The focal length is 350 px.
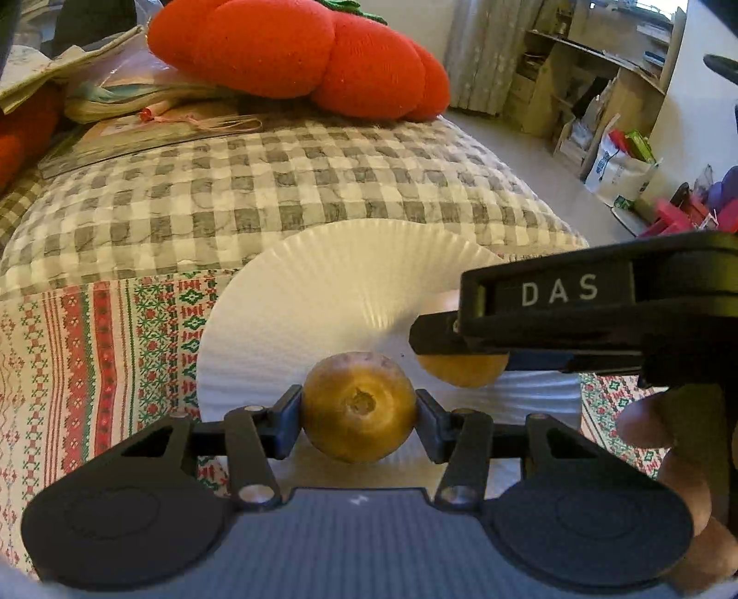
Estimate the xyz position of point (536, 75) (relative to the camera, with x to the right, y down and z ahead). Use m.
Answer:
(0.994, -1.341, 1.379)

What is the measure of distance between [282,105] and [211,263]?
0.206 m

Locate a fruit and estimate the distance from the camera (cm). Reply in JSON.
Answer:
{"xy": [359, 407], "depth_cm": 12.0}

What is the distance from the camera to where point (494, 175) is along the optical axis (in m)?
0.271

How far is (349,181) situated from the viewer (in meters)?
0.226

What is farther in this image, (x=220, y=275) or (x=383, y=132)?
(x=383, y=132)

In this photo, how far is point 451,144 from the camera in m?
0.291

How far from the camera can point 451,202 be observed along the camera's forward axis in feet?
0.793

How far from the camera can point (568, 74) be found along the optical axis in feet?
4.379

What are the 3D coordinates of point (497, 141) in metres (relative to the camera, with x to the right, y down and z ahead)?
(0.679, -0.847, 1.423)

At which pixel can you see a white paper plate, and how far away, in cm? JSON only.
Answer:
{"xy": [286, 295], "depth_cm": 18.7}

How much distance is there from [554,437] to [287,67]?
0.287 metres

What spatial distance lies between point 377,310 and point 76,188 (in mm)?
257

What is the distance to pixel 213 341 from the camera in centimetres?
15.6

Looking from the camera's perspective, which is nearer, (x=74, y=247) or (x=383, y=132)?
(x=74, y=247)

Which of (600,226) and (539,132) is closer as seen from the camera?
(600,226)

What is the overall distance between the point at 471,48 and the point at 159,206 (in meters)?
1.909

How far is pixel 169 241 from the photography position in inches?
7.34

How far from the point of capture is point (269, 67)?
21.1 centimetres
